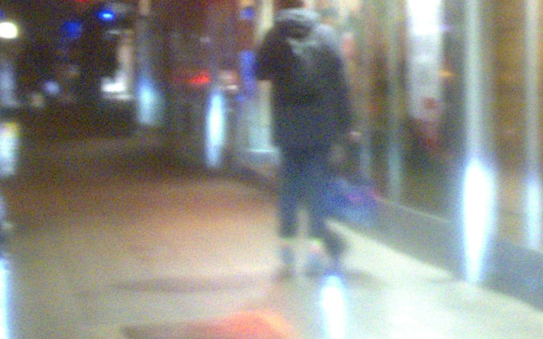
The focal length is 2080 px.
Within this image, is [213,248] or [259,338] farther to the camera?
[213,248]

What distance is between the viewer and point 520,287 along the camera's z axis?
1251cm

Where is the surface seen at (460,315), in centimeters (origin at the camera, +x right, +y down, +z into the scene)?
(109, 84, 1208)

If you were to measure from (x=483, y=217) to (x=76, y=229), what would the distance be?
5.57 metres

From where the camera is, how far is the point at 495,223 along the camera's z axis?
43.0ft

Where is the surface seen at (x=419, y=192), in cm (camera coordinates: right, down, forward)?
(114, 18, 1605)

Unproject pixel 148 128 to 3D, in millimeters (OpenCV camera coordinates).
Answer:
(-2572, -851, 43417)

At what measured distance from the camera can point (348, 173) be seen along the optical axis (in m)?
14.2

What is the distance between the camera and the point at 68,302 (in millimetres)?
13906

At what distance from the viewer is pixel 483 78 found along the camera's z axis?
514 inches

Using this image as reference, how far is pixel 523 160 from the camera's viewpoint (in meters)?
12.6

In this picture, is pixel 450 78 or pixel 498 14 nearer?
pixel 498 14

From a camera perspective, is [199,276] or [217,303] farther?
[199,276]

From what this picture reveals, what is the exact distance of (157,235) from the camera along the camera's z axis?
18715 millimetres

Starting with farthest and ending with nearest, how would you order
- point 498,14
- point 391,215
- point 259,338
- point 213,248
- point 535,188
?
point 213,248, point 391,215, point 498,14, point 535,188, point 259,338

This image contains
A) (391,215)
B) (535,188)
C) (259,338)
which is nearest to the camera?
(259,338)

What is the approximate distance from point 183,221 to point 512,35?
7.64m

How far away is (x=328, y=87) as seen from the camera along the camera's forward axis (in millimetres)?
14098

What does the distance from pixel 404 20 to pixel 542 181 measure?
416 cm

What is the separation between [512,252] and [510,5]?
60.0 inches

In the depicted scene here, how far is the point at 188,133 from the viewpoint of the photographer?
37.7 metres

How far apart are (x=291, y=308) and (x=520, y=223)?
1.48 meters

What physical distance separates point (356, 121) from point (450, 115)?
76cm
